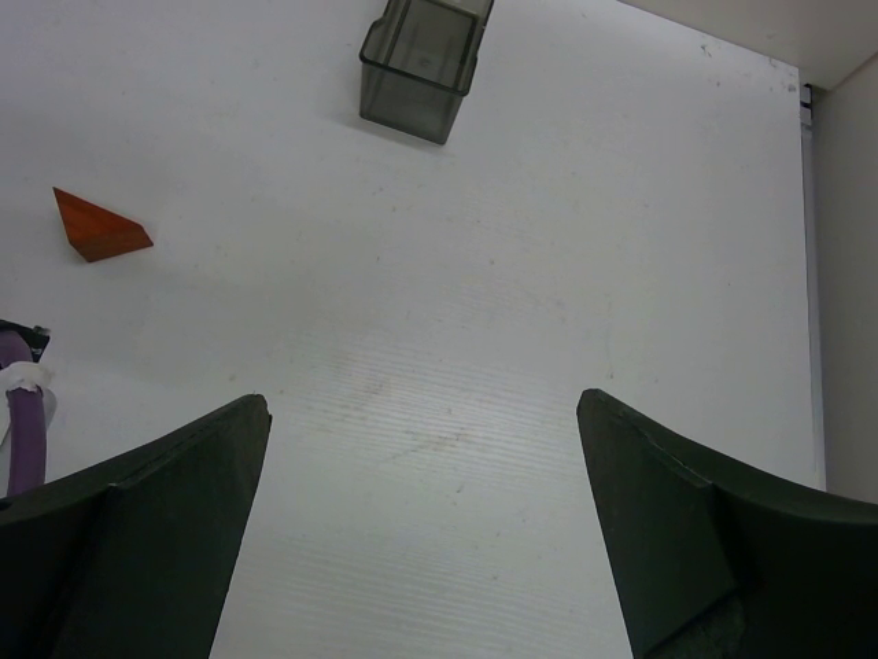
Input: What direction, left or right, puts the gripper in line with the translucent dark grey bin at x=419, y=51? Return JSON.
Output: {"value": "left"}
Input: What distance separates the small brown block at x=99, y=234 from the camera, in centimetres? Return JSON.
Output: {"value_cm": 33.1}
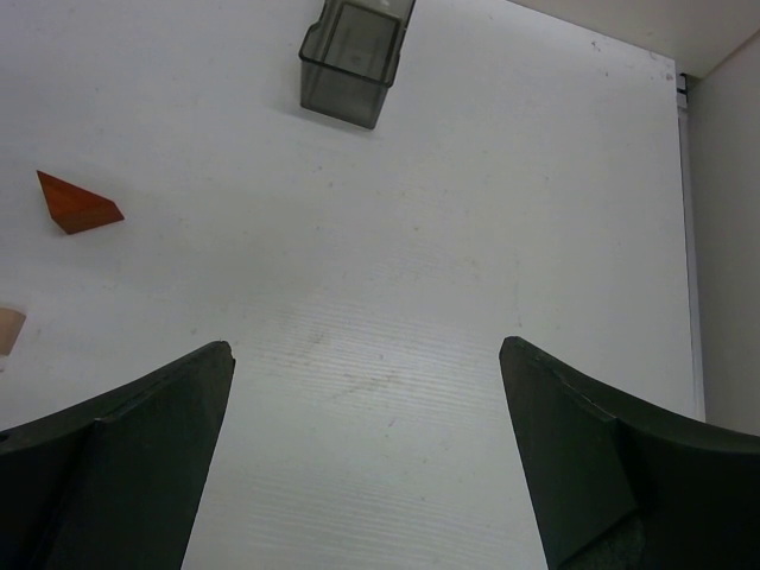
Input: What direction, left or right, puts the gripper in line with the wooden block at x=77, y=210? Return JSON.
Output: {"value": "left"}
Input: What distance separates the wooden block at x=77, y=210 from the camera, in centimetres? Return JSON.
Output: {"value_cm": 33.3}
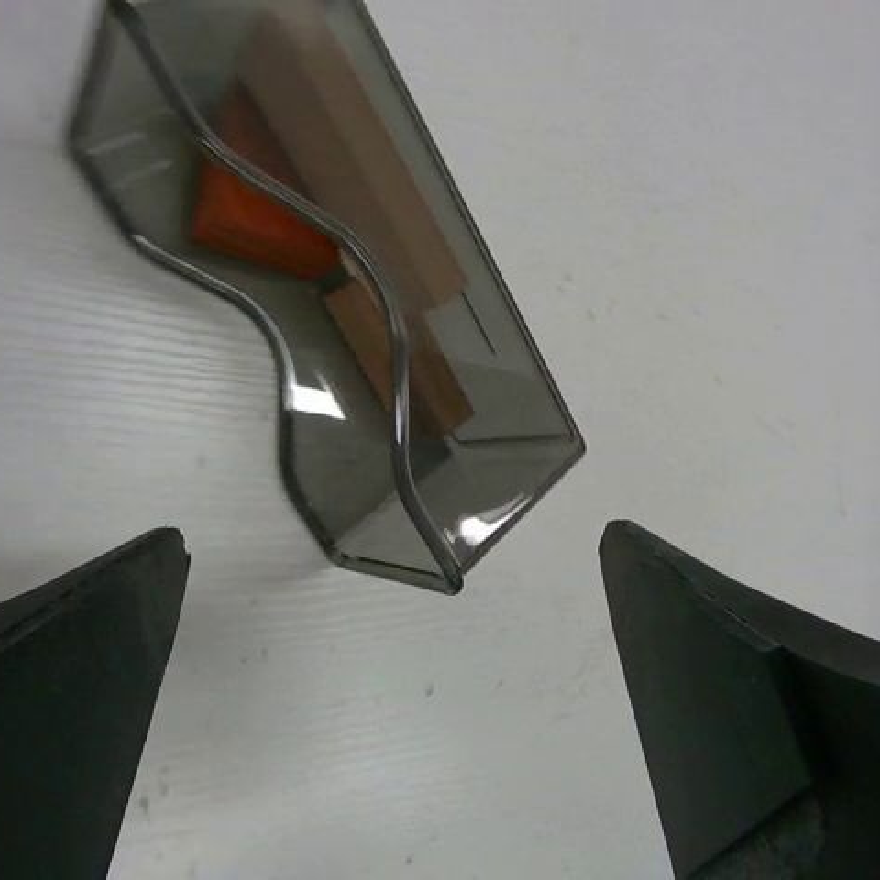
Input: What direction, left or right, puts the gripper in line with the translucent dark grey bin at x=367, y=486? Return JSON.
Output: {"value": "left"}
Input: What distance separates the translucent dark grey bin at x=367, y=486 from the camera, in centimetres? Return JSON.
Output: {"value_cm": 26.2}
